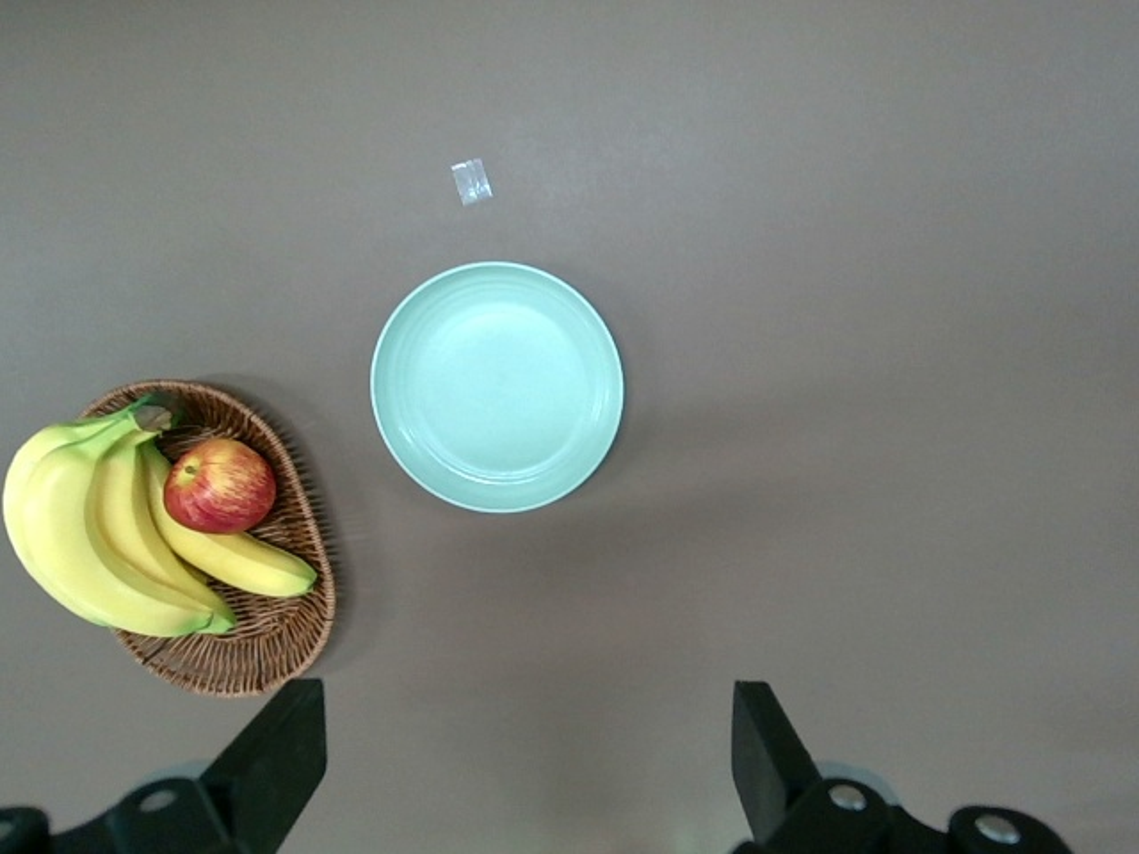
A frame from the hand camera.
[INFO] true width of the plate: 7.8 inches
[INFO] the plate depth (from camera): 21.9 inches
